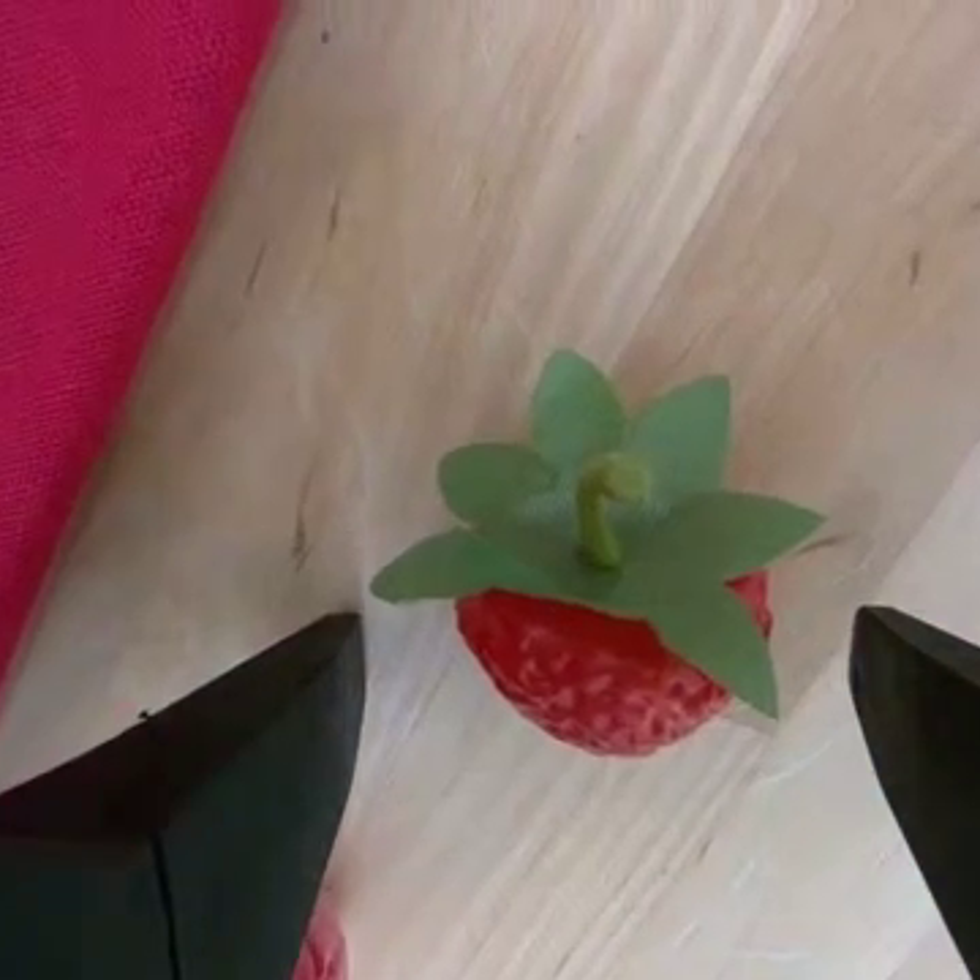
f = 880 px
(1) Compute the depth of the red strawberry @ [581, 665] in camera coordinates.
Solution: 81 mm
(2) The red strawberry @ [581, 665], left or right of the fingertips, and how much?
Solution: left 5 mm
